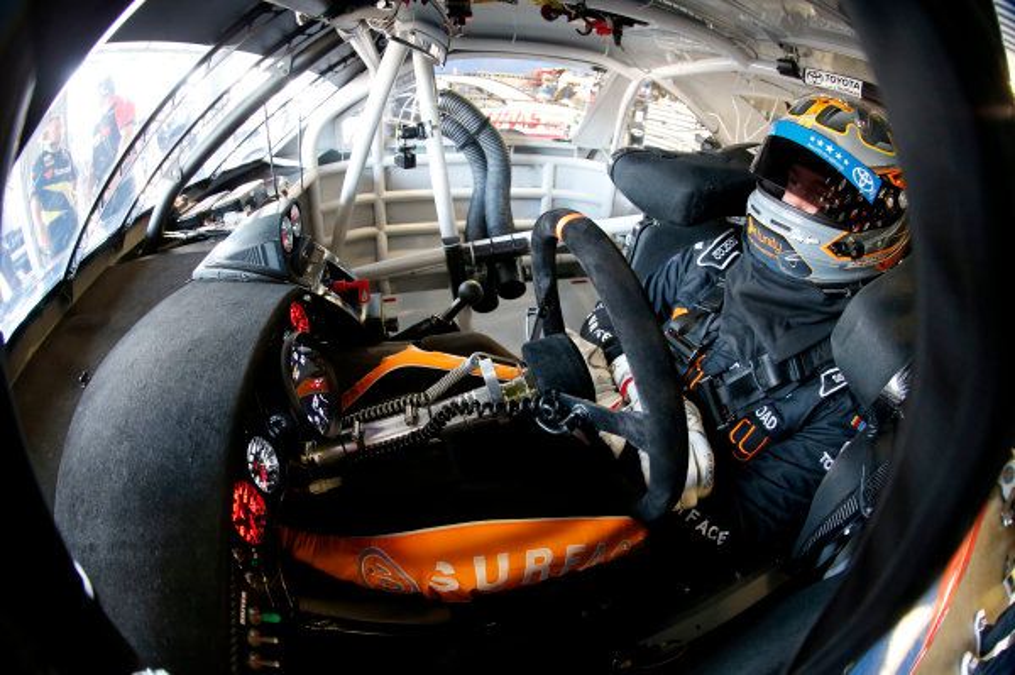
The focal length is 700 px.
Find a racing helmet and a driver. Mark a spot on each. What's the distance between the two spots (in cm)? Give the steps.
Racing helmet: at (828, 195), depth ≈ 108.6 cm
Driver: at (775, 323), depth ≈ 113.2 cm
Difference across the image ≈ 20.8 cm
Depth difference = 113.2 − 108.6 = 4.6 cm
Total distance = √(difference across the image² + depth difference²) = √(20.8² + 4.6²) = 21.3 cm
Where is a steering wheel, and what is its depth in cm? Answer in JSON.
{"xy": [636, 347], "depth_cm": 74.5}
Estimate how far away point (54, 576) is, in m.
0.387
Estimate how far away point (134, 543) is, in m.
0.642
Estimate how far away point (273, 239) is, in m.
1.095
